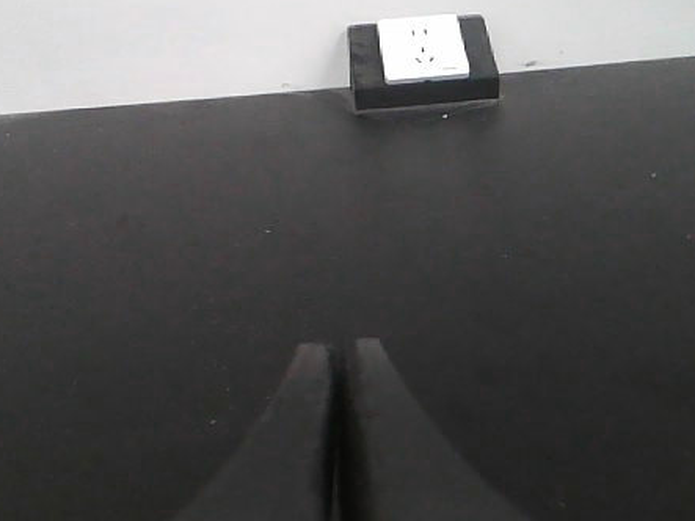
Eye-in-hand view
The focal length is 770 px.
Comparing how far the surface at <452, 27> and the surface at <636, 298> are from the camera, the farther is the surface at <452, 27>.
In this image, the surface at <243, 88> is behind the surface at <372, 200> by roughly 10 inches.
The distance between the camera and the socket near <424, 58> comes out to 30 inches.
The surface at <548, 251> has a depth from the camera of 20 inches.
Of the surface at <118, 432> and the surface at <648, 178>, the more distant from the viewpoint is the surface at <648, 178>.
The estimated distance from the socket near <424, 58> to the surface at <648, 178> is 11 inches.
